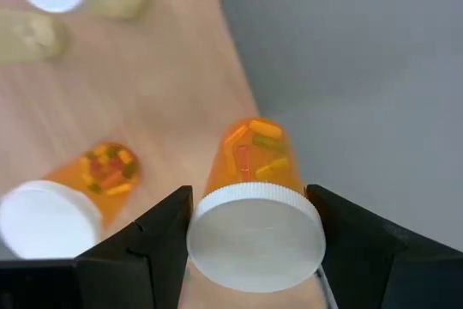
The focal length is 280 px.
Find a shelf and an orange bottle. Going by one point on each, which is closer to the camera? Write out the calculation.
Shelf: at (163, 112), depth ≈ 16.6 cm
Orange bottle: at (252, 214), depth ≈ 8.3 cm
Depths: 8.3 < 16.6
Closer: orange bottle
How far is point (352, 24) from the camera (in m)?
0.183
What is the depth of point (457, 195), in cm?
22.4
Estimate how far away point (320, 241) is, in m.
0.086
